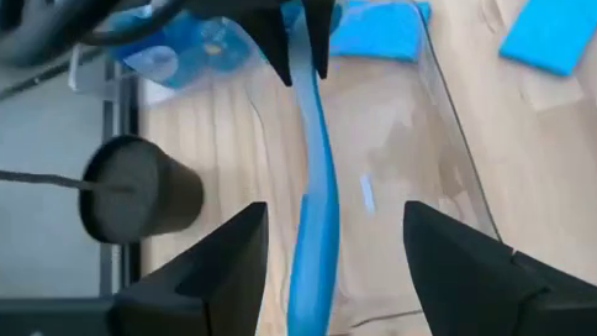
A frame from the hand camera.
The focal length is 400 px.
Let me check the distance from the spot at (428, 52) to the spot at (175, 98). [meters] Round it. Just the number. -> 0.34
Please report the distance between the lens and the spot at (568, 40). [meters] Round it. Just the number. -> 0.34
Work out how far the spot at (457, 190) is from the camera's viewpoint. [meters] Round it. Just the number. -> 0.37
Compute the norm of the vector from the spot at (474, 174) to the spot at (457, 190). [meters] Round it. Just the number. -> 0.02
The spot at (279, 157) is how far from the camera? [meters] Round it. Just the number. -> 0.46
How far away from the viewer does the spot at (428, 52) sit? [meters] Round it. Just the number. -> 0.41
